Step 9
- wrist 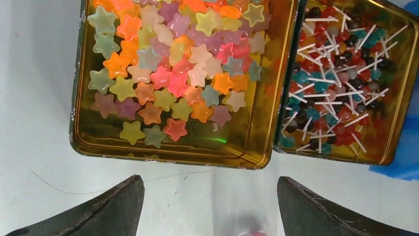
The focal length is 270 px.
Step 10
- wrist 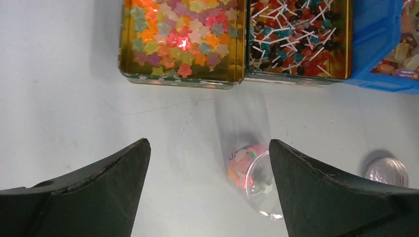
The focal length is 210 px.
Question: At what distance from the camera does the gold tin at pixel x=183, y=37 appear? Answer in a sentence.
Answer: It's 329 mm away.

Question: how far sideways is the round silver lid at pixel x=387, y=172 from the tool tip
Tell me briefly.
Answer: Best guess: 330 mm right.

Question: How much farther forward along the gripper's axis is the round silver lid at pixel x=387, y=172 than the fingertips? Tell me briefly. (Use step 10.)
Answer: Approximately 89 mm.

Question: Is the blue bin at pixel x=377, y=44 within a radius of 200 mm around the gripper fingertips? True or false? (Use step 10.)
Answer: False

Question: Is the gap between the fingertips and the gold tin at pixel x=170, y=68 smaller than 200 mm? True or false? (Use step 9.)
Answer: True

